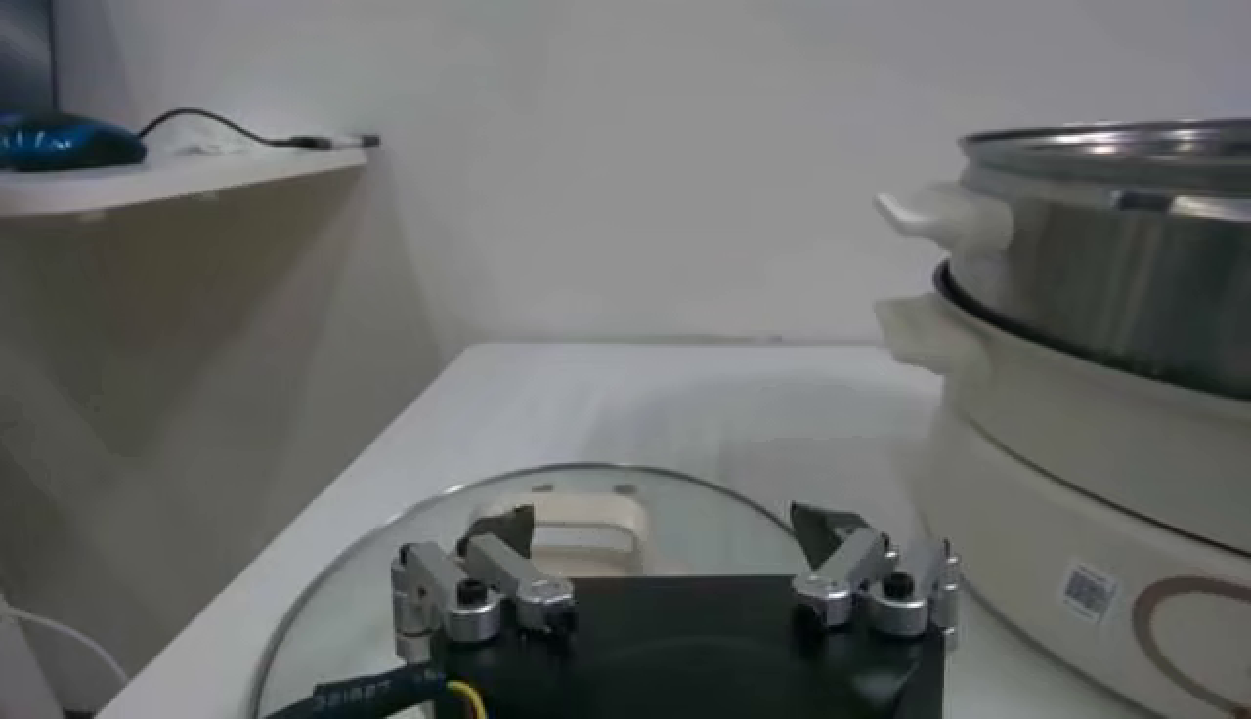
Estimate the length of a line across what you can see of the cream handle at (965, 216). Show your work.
Actual size ≈ 5.3 cm
Endpoints: (882, 216), (1011, 216)
Apparent size = 1011 - 882 = 129 px
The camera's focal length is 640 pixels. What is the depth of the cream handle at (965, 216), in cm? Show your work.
Distance from the camera = focal length × actual size / apparent size = 640 × 5.3 / 129 = 26.3 cm
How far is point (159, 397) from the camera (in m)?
0.81
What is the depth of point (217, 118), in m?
0.61
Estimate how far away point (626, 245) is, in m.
0.67
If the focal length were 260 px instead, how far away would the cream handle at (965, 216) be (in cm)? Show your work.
Distance from the camera = focal length × actual size / apparent size = 260 × 5.3 / 129 = 10.7 cm
